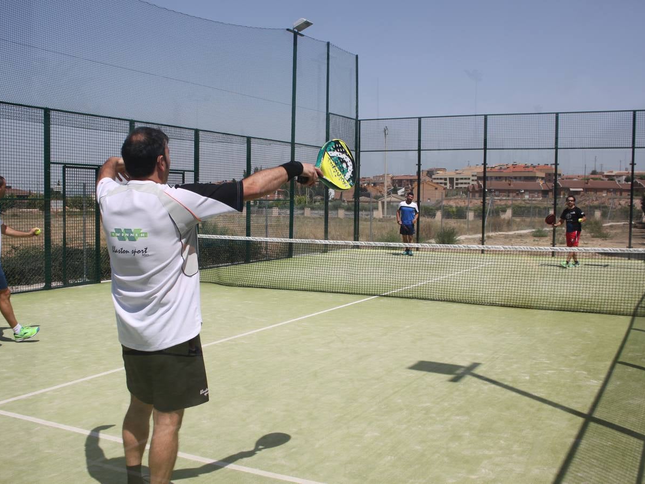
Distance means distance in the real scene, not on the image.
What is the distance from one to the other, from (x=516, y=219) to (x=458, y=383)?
2625 centimetres

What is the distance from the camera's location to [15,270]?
34.7 feet

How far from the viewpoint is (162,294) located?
2814 millimetres

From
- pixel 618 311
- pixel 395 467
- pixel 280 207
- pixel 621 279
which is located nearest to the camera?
pixel 395 467

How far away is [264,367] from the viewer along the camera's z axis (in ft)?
19.6

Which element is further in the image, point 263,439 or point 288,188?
point 288,188

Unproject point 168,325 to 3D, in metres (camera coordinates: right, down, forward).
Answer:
(-0.68, 0.37, 2.82)

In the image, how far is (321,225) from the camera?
1919 centimetres

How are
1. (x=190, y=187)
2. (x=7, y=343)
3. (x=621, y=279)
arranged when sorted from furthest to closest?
(x=621, y=279) → (x=7, y=343) → (x=190, y=187)

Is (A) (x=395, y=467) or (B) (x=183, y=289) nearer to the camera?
(B) (x=183, y=289)

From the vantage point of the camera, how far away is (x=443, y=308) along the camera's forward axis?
9267 mm

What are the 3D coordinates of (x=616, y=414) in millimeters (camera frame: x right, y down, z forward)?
(2150, 1261, 4696)

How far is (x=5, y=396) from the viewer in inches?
201

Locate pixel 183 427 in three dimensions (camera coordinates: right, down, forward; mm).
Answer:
(-966, 1291, 4433)

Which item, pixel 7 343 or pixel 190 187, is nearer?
pixel 190 187

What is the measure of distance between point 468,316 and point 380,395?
3824 millimetres

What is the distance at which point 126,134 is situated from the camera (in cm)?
1197

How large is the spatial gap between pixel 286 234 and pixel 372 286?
5.33 meters

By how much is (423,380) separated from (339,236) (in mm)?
15585

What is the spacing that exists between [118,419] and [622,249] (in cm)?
679

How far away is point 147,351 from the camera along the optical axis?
9.36 ft

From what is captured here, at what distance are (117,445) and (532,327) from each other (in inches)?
213

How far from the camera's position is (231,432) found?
4.33 metres
